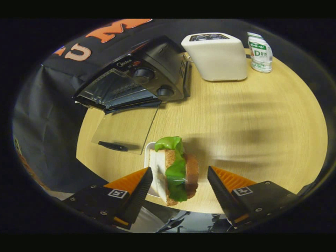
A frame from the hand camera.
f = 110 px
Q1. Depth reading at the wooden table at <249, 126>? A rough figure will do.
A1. 18 cm

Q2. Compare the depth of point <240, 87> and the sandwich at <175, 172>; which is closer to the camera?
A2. the sandwich at <175, 172>

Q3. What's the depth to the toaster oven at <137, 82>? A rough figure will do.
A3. 19 cm

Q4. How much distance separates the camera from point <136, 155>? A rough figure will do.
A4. 29 cm

